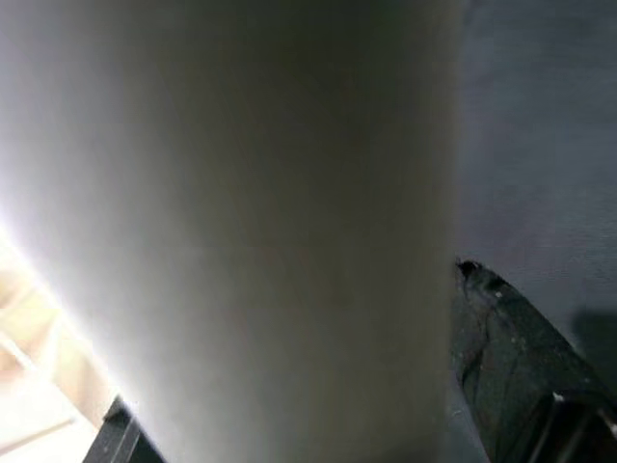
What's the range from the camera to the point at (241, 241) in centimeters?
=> 6.9cm
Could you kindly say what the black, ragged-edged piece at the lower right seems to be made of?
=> Possibly rubber, plastic or tape
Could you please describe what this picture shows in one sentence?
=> A large, blurry grey-brown object very close to the camera fills much of the view, with a dark, worn-looking gripper part at the lower right, a dark bluish-grey surface behind it, and a bright area at the lower left.
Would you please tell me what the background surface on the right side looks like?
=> A plain, dark bluish-grey surface
